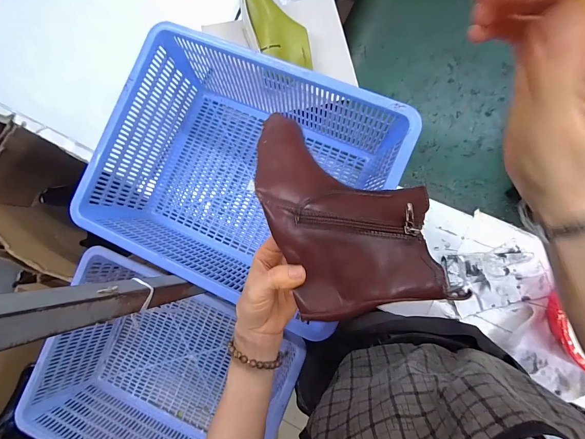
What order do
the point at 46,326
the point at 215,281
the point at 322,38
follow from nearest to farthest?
the point at 46,326
the point at 215,281
the point at 322,38

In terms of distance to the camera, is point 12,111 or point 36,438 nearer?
point 36,438

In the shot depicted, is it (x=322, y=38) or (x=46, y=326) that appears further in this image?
(x=322, y=38)

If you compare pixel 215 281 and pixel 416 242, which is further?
pixel 215 281

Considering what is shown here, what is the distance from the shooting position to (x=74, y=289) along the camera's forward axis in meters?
0.260

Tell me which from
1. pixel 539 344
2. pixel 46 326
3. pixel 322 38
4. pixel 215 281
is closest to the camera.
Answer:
pixel 46 326

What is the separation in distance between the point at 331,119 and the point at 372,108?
97 millimetres

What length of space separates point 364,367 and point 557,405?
6.61 inches

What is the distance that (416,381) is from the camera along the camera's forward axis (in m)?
0.252

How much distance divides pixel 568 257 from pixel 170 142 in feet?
2.104

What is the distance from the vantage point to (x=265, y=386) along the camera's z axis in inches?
13.35

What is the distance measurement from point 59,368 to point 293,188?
0.654 m

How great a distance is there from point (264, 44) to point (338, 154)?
265mm

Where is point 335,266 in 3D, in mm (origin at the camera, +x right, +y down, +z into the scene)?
(41, 45, 275)

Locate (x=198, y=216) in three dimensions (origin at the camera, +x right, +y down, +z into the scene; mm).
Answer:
(-200, -6, 610)

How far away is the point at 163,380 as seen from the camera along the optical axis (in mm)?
673

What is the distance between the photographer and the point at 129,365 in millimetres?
677

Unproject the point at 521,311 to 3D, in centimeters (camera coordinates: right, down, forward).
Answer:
(40.9, 16.5, 51.7)

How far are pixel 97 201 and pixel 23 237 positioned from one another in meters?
0.777

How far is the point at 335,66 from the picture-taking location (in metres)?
0.627

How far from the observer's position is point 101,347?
668 millimetres

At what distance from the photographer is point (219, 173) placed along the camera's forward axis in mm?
614

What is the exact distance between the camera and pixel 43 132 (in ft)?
2.145
